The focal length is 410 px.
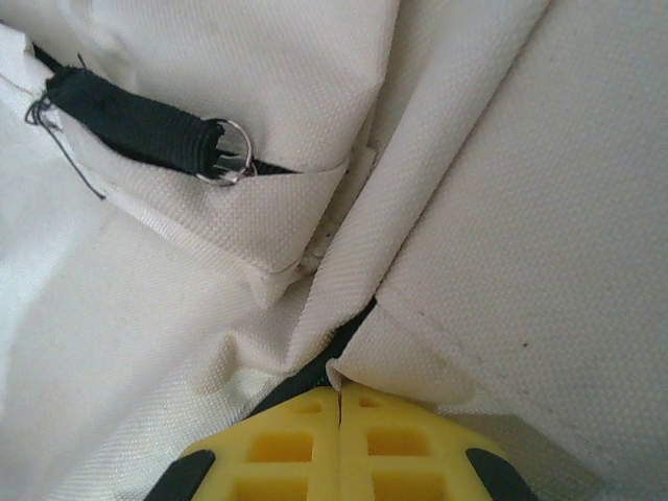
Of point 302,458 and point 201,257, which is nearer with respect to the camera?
point 302,458

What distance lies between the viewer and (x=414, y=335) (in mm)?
81

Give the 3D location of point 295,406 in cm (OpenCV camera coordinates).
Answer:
(-0.8, 3.0, 7.9)

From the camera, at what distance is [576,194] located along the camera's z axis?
0.08 m

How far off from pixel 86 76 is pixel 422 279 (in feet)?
0.28

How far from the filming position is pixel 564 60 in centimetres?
7.9

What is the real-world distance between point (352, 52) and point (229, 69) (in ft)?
0.10

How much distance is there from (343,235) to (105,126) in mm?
56

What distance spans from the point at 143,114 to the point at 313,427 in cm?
7.2

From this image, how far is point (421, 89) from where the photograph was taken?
82 mm

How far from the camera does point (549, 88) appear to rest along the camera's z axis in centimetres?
7.9

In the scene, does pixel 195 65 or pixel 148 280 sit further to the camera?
pixel 148 280

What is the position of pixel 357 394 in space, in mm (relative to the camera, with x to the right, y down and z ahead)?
(5, 30, 85)

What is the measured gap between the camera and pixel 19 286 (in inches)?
6.54

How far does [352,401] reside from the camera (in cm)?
8.0

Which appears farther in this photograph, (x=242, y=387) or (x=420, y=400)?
(x=242, y=387)

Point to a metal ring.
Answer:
(234,145)

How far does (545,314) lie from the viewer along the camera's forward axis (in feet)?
0.25
